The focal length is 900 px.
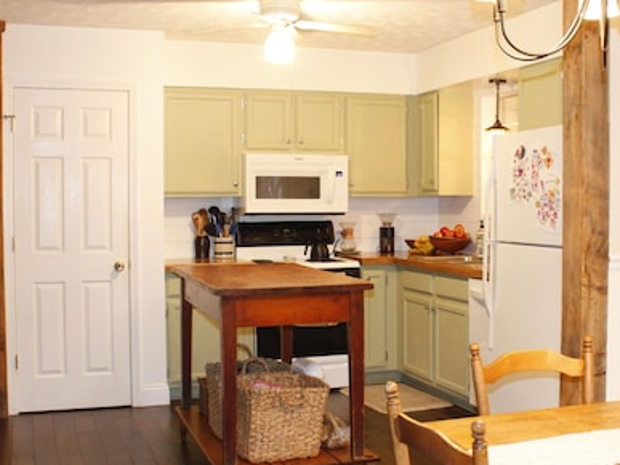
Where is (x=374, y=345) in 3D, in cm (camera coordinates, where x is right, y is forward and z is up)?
(45, 621, -79)

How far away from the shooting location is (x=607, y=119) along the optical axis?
3.82 meters

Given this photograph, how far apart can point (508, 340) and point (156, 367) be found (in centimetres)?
233

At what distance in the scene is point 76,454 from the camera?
462 cm

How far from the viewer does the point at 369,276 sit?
20.2 ft

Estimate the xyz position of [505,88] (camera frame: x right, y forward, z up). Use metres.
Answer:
(1.33, 6.07, 0.98)

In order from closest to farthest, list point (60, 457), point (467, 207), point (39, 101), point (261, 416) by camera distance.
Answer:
point (261, 416)
point (60, 457)
point (39, 101)
point (467, 207)

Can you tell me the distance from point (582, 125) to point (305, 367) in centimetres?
172

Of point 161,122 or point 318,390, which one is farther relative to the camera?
point 161,122

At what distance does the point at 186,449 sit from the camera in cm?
466

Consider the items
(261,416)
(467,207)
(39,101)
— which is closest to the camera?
(261,416)

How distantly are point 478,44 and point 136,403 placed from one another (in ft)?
10.1

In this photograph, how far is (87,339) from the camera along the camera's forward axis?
5636mm

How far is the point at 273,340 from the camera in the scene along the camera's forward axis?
227 inches

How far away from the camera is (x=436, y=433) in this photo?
185cm

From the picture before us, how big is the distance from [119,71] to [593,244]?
3.15 m

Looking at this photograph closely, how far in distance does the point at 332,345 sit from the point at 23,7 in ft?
9.11

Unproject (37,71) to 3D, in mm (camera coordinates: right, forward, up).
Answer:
(-1611, 5478, 955)

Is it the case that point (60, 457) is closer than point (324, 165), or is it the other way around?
point (60, 457)

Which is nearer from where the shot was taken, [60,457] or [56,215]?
[60,457]

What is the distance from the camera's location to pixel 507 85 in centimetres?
602

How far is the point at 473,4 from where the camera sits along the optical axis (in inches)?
190

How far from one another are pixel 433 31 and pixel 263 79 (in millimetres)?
1268
